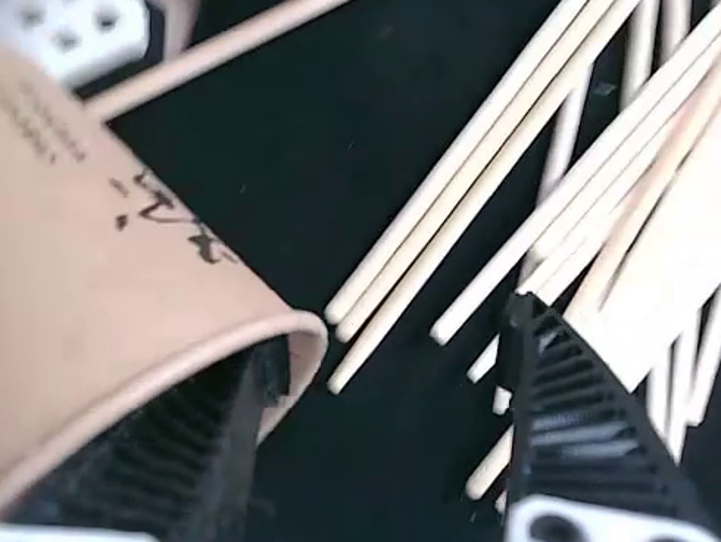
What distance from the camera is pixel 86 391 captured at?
0.282 feet

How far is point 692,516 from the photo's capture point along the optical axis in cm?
8.6

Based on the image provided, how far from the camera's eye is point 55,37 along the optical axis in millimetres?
144

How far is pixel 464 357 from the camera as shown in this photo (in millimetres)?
196

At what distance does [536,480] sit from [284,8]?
129 mm

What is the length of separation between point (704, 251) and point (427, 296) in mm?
81

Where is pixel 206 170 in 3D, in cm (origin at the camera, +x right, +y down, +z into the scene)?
(-4.0, -2.6, 17.0)

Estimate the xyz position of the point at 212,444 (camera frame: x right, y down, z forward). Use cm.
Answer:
(-2.1, 2.5, 9.8)

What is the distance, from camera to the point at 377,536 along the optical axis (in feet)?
0.65

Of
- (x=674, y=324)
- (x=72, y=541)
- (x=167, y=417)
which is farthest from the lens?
(x=674, y=324)

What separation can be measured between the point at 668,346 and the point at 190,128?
0.15 m

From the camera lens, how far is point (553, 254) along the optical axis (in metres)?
0.19

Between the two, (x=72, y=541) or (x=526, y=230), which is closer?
(x=72, y=541)

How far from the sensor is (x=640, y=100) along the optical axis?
0.610ft

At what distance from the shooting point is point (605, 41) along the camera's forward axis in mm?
187

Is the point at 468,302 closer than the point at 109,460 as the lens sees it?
No

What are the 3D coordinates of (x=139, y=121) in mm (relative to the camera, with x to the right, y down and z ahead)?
(-56, -37, 164)

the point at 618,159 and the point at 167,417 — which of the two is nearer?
the point at 167,417

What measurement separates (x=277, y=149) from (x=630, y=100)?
0.10 metres

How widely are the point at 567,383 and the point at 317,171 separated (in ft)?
0.30

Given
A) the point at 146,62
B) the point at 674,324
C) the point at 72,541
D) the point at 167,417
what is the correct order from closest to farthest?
the point at 72,541, the point at 167,417, the point at 146,62, the point at 674,324

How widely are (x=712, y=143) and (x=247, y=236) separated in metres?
0.13

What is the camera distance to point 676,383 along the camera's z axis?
21.0cm
